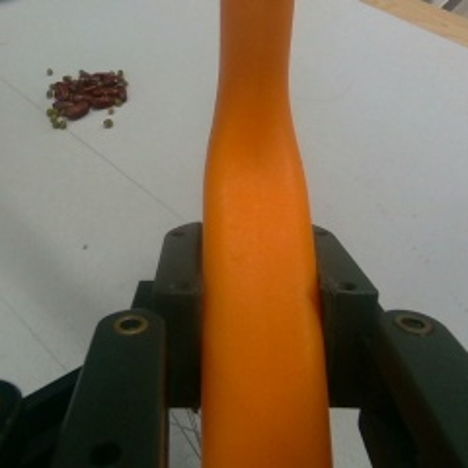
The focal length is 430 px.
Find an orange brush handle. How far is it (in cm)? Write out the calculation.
Location: (260, 242)
Endpoints: (203, 233), (312, 233)
Span in pixels = 312 - 203 = 109 px
Actual span ≈ 2.3 cm
Depth = focal length × actual span / span in pixels = 430 × 2.3 / 109 = 9.1 cm
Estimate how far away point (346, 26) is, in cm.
36.6
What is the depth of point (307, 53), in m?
0.336
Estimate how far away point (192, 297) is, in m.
0.078
